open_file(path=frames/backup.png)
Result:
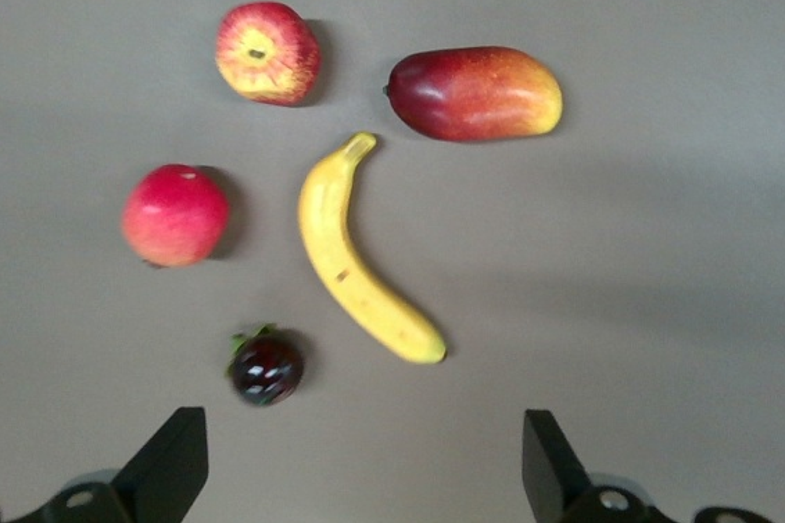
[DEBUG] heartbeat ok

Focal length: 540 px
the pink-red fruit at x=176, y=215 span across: 0.07 m
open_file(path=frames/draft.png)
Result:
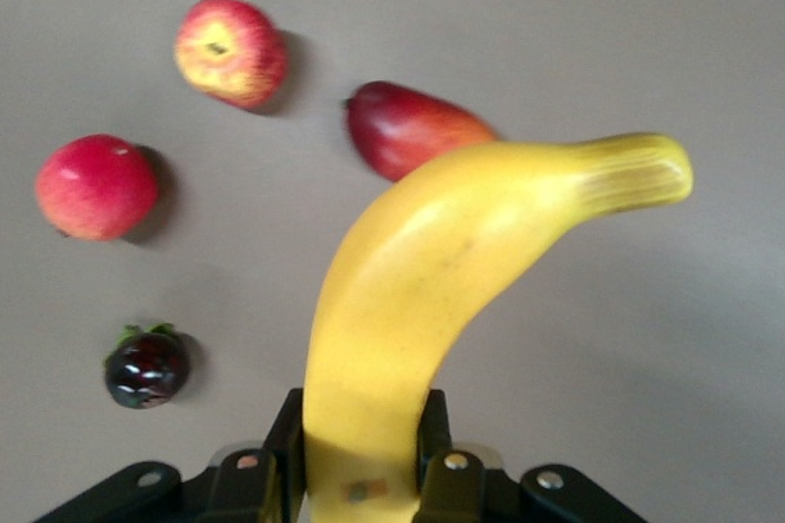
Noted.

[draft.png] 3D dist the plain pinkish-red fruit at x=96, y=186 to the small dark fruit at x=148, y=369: 0.14 m
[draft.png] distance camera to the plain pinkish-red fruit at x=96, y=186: 0.38 m
